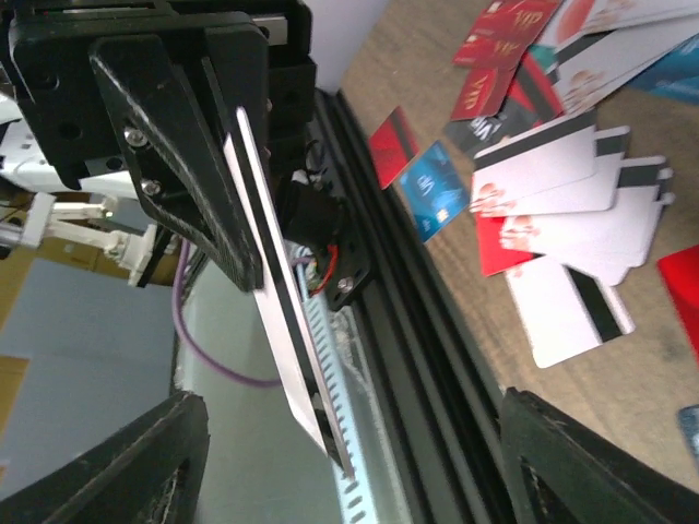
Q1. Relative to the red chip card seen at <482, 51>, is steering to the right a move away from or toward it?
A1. Toward

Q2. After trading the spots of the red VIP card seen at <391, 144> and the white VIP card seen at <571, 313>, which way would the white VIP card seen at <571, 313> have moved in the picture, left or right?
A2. Left

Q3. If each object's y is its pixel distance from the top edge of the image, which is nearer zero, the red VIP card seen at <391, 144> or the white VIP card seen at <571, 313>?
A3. The red VIP card

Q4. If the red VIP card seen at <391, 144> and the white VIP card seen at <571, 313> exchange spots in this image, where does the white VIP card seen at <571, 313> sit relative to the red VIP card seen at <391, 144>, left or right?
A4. Left

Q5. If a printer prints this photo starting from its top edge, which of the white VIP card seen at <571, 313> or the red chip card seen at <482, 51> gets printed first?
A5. The red chip card

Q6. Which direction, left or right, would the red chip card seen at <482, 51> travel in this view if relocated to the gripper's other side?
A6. Left

